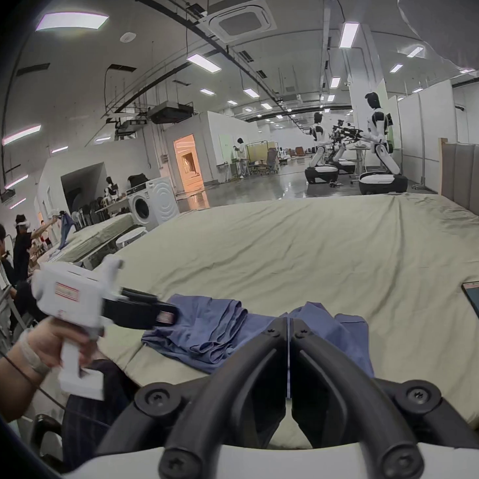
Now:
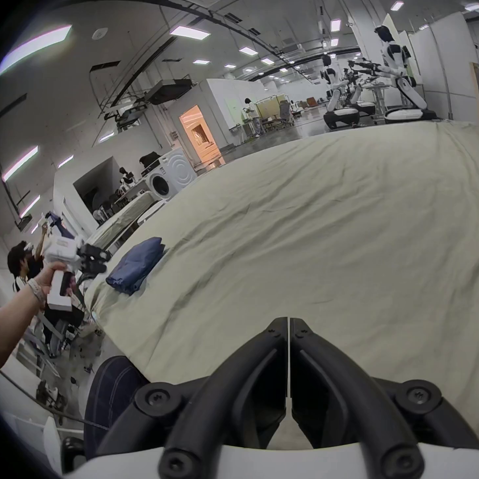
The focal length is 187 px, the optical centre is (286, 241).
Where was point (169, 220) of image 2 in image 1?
[148, 256]
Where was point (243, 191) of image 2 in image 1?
[212, 247]
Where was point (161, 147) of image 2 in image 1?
[150, 167]
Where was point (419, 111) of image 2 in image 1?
[392, 177]
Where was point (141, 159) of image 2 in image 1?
[130, 178]
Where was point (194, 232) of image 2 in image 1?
[169, 275]
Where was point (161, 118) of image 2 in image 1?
[156, 138]
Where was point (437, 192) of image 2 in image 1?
[350, 275]
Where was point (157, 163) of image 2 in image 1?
[143, 186]
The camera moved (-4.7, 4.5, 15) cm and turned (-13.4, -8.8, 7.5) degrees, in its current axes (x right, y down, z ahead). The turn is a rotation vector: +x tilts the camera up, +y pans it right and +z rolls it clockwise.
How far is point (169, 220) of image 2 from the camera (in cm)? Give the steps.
Match in image 1: (148, 256)
Lens distortion: too large to triangulate
Depth ≈ 66.5 cm
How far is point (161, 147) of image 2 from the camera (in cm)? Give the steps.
Match in image 1: (150, 167)
Lens distortion: too large to triangulate
Depth ≈ 604.9 cm
